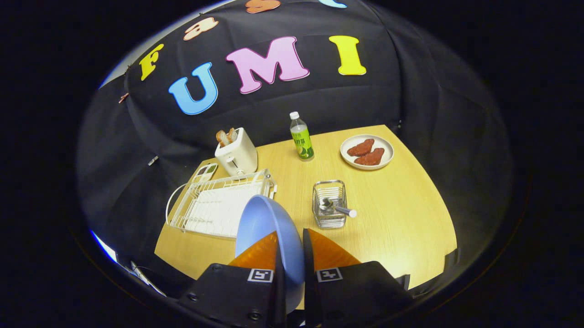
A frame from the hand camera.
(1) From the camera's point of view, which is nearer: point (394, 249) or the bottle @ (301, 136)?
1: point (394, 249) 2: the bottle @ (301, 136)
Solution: 1: point (394, 249)
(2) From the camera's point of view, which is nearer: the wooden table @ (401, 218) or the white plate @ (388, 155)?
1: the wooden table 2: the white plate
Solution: 1: the wooden table
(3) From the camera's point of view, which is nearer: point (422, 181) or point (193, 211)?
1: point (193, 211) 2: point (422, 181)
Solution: 2: point (422, 181)
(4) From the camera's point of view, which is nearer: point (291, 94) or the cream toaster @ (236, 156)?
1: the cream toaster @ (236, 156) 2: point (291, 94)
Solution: 1: the cream toaster @ (236, 156)
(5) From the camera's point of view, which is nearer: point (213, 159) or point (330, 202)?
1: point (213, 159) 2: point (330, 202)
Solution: 2: point (330, 202)
